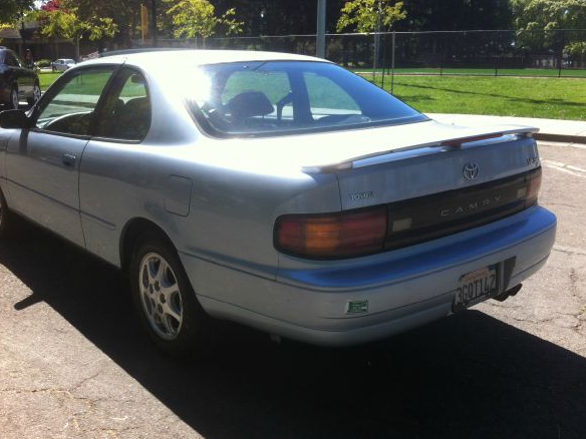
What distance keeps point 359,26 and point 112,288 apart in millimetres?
18173

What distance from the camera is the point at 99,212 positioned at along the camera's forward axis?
3.78m

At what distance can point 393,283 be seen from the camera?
2.75m

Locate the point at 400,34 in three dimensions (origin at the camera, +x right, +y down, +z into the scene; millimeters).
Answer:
(5433, -9325, 33170)

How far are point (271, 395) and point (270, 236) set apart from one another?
2.94ft

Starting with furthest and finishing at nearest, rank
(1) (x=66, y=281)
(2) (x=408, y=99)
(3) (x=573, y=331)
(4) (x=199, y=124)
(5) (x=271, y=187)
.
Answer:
1. (2) (x=408, y=99)
2. (1) (x=66, y=281)
3. (3) (x=573, y=331)
4. (4) (x=199, y=124)
5. (5) (x=271, y=187)

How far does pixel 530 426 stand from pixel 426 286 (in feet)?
2.54

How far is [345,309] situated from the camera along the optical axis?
268 centimetres

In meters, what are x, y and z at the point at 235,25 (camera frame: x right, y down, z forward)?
(-3.30, -11.11, 37.65)

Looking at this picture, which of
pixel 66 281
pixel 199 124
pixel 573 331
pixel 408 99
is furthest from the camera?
pixel 408 99

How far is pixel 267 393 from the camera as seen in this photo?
3208mm

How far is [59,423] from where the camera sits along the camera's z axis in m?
2.93

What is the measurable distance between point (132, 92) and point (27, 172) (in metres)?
1.33

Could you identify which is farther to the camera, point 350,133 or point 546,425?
point 350,133

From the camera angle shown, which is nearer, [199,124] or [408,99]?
[199,124]

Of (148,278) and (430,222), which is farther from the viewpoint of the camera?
(148,278)

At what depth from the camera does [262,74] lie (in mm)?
3910

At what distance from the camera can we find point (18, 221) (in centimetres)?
541

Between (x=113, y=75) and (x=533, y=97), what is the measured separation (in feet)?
58.7

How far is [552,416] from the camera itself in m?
2.98

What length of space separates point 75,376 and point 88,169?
1201 millimetres

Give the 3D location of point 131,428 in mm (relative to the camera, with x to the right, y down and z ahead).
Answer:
(-710, 922, 2893)

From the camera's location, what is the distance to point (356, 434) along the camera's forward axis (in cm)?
285
